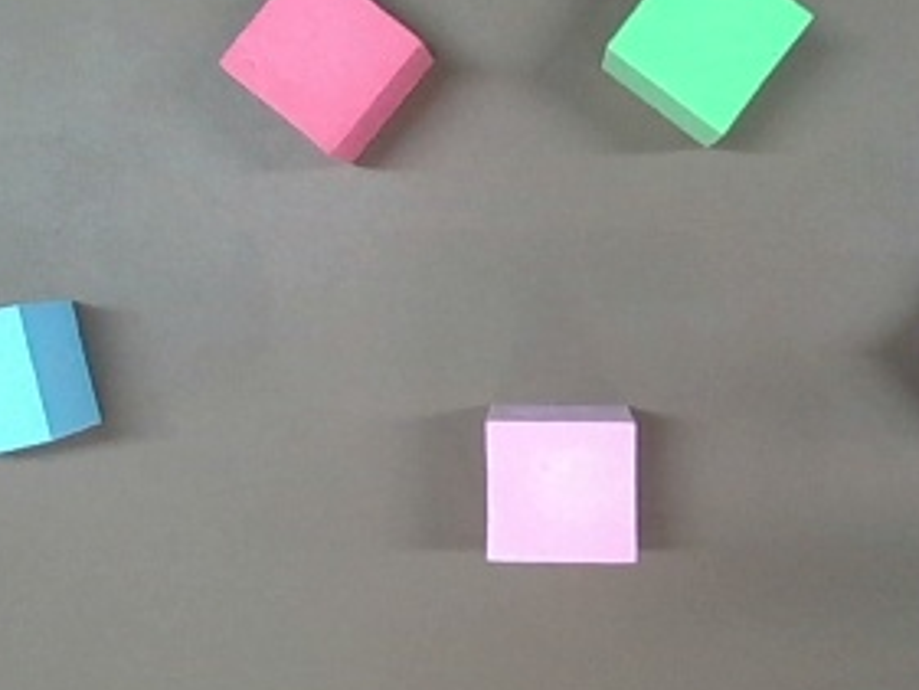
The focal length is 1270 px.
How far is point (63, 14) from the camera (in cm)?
56.8
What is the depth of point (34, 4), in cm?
56.8
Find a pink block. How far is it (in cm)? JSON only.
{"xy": [322, 53], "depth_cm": 51.3}
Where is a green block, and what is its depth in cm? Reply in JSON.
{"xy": [708, 37], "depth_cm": 50.9}
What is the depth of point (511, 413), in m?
0.557
